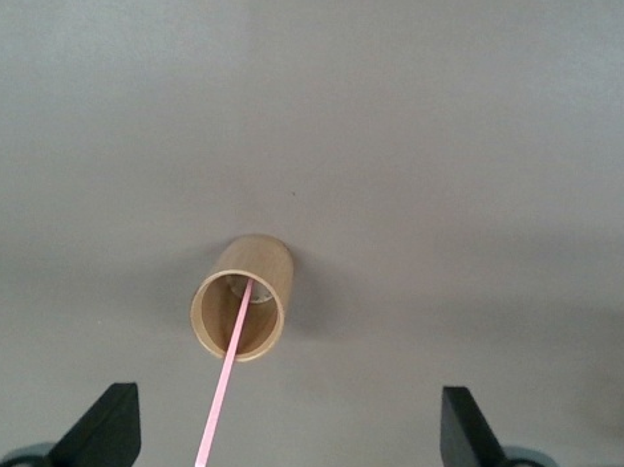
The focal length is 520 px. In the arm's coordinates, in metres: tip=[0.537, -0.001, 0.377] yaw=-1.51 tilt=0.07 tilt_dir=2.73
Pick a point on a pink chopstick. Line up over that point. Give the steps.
Pink chopstick: at (203, 451)
Going straight down, the gripper lands at: (327, 204)
Error right in the image ~ -0.085 m
Error up in the image ~ -0.147 m
Image right, in the arm's axes = (cos(yaw), sin(yaw)) = (cos(-1.51), sin(-1.51)) = (0.061, -0.998)
Image up, in the arm's axes = (-sin(yaw), cos(yaw)) = (0.998, 0.061)
Move = error right * image right + error up * image up = -0.085 * (0.061, -0.998) + (-0.147) * (0.998, 0.061) = (-0.152, 0.076) m
Target = tip + move = (0.537, -0.001) + (-0.152, 0.076) = (0.385, 0.075) m
Distance to move = sqrt((-0.152)**2 + 0.076**2) = 0.170 m
Lined up before the move (within 0.02 m)? 0.170 >= 0.02, so no
